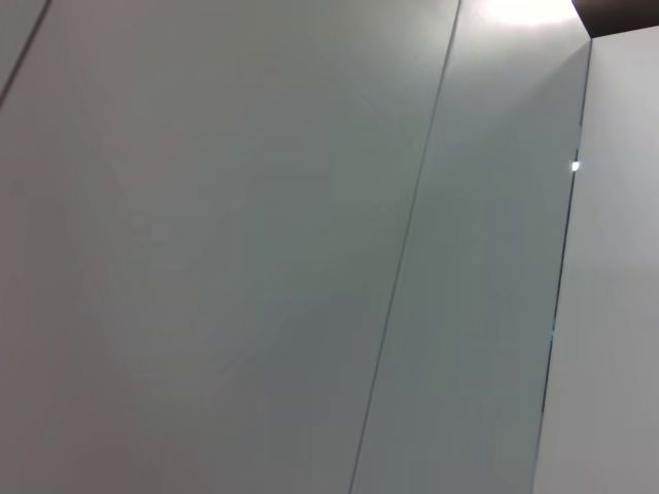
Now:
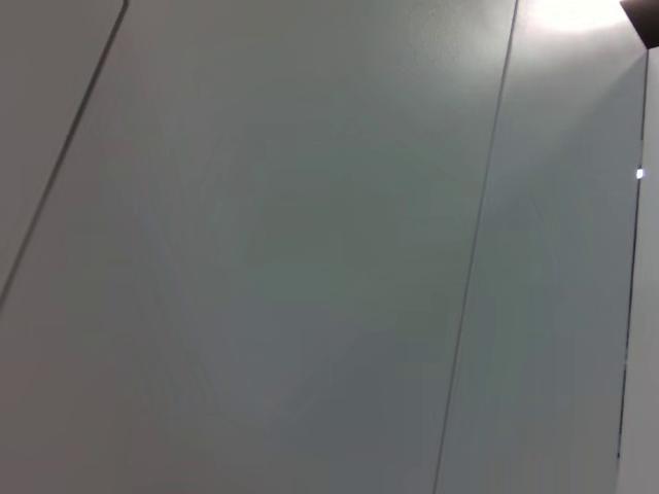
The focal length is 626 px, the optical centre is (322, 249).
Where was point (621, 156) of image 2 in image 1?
[559, 141]
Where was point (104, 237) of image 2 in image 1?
[39, 185]
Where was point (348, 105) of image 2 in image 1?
[291, 72]
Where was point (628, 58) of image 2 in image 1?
[572, 45]
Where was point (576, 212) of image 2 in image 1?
[512, 191]
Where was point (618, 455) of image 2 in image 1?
[541, 422]
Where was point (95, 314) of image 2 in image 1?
[27, 259]
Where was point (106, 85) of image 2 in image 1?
[45, 36]
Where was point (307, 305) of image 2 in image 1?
[243, 263]
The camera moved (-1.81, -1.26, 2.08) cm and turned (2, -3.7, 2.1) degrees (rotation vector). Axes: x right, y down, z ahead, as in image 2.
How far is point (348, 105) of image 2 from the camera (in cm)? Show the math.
In image 1: (291, 72)
Lens distortion: small
Corrected for the turn = (291, 72) rotated by (-2, 3.7, -2.1) degrees = (326, 96)
Parallax in x = 326 − 348 = -22 px
Pixels from centre = 326 − 322 = 4 px
Depth = (focal length × move right − pixels from centre × move ahead) / parallax = (626 × (-1.81) − 4 × 2.08) / (-22) = (-1133.06 − 8.32) / (-22) = -1141.38 / (-22) = 51.9 cm
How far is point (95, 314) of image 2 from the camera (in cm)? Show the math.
In image 1: (27, 259)
Lens distortion: small
Corrected for the turn = (27, 259) rotated by (-2, 3.7, -2.1) degrees = (76, 290)
Parallax in y = 290 − 314 = -24 px
Pixels from centre = 290 − 249 = 41 px
Depth = (focal length × move down − pixels from centre × move ahead) / parallax = (626 × (-1.26) − 41 × 2.08) / (-24) = (-788.76 − 85.28) / (-24) = -874.04 / (-24) = 36.4 cm
